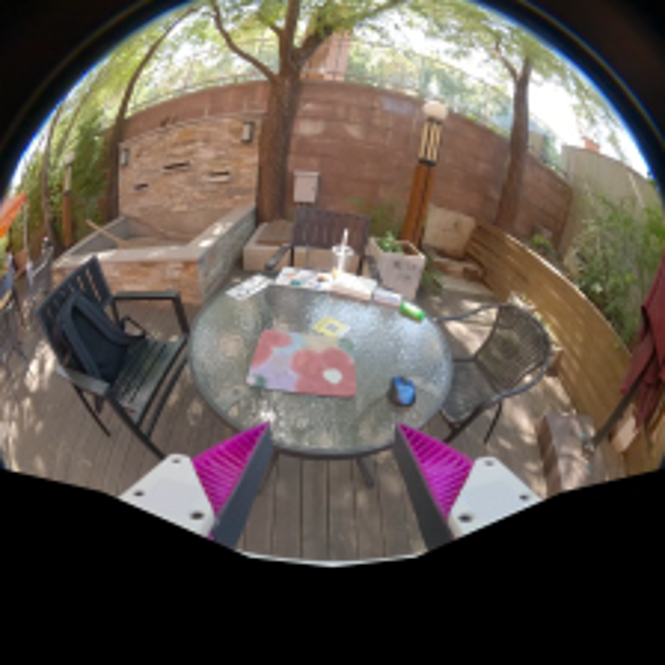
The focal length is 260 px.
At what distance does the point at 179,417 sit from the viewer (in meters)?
1.198

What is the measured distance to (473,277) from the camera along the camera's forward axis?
3295 millimetres

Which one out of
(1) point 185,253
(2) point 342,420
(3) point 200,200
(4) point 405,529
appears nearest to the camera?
(2) point 342,420

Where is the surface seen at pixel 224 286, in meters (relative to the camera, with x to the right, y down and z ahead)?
(-1.049, -0.437, 2.333)

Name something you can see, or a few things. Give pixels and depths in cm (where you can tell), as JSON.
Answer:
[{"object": "stone block", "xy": [179, 253], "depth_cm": 174.5}, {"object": "planter box", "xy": [396, 268], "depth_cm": 212.4}, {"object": "round glass table", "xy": [238, 372]}, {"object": "wooden bench", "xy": [559, 298]}, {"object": "red-pink mat", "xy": [298, 363], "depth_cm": 64.2}, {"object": "dark metal chair", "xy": [152, 375], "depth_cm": 86.7}]

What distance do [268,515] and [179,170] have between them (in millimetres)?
4024

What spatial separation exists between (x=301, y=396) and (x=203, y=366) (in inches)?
10.21

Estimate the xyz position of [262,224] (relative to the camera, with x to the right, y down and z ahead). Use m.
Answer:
(-0.956, -1.467, 3.247)

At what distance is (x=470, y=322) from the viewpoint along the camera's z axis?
2.386m

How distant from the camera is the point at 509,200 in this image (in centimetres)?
265.1

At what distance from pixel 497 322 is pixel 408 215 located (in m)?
1.714

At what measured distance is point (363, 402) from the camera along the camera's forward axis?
578mm

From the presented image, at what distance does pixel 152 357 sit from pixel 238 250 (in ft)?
6.919

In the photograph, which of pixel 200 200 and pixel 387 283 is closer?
pixel 387 283

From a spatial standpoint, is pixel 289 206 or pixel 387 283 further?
pixel 289 206

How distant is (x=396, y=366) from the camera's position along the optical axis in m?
0.682

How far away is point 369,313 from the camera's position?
0.866m

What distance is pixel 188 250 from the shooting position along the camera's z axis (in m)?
1.794
